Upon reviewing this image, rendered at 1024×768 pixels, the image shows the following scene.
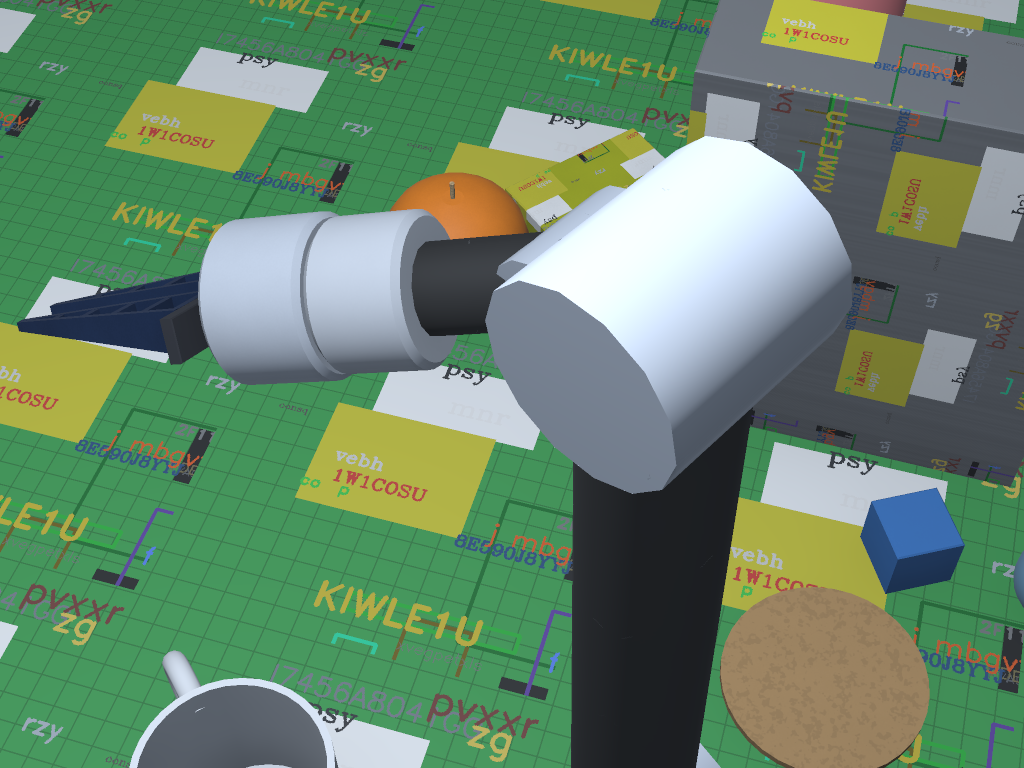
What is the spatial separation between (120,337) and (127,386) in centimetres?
14.4

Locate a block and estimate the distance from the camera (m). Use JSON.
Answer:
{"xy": [911, 540], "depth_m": 0.695}

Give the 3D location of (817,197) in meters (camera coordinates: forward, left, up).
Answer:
(0.640, -0.129, 0.079)

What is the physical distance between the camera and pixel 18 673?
0.69m

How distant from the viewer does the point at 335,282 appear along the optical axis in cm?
61.4

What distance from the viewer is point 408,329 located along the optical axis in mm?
612

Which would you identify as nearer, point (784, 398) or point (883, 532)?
point (883, 532)

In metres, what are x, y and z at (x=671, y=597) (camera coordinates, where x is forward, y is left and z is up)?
(0.370, -0.039, -0.052)

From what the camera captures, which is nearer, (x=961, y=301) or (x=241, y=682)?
(x=241, y=682)

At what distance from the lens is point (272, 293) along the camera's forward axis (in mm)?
621

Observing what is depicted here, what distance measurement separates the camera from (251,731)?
2.084 feet

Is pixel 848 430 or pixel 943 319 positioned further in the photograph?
pixel 848 430

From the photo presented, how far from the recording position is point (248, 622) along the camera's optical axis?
710 millimetres

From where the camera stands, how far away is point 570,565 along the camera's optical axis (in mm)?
727

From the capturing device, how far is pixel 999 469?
0.74m

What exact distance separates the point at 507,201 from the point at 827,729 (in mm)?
310

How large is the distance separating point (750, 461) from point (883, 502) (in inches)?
3.09

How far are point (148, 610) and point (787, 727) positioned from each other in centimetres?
30.1

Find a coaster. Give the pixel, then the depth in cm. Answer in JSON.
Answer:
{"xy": [824, 680], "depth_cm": 68.4}
